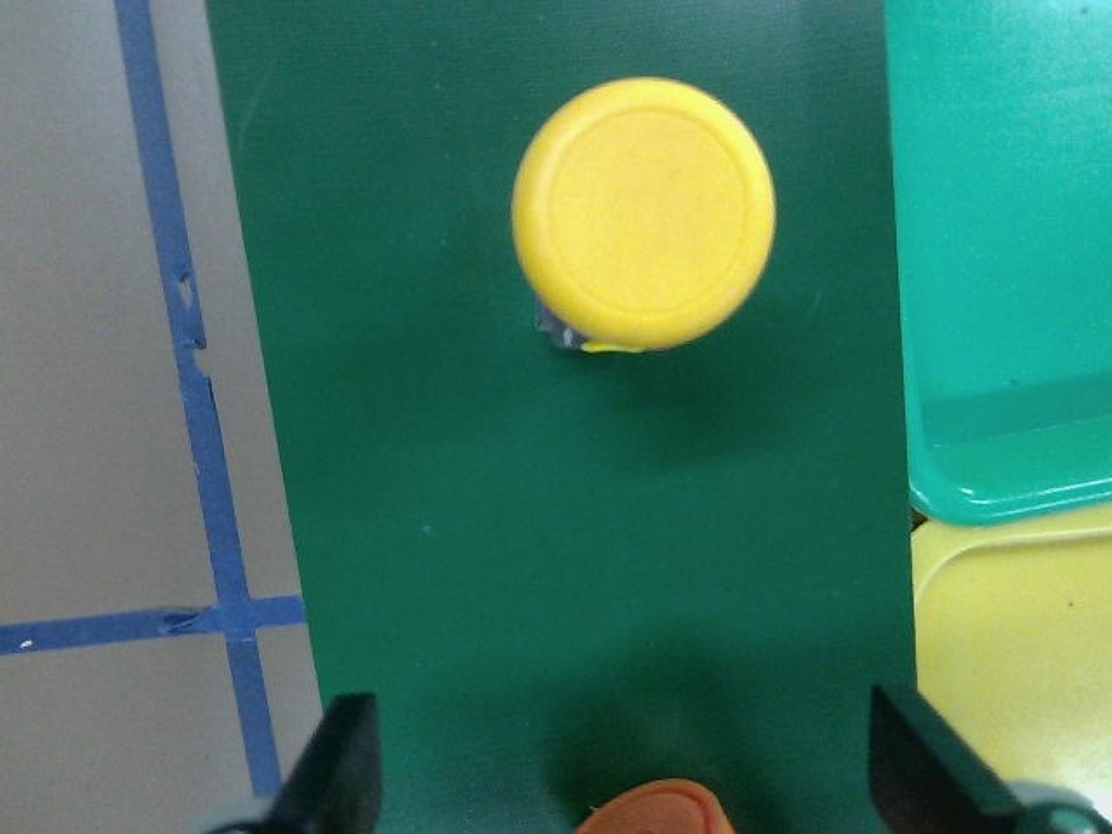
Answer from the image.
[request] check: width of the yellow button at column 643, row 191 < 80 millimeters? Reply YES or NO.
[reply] YES
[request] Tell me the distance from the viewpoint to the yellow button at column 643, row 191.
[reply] Maybe 128 millimeters.
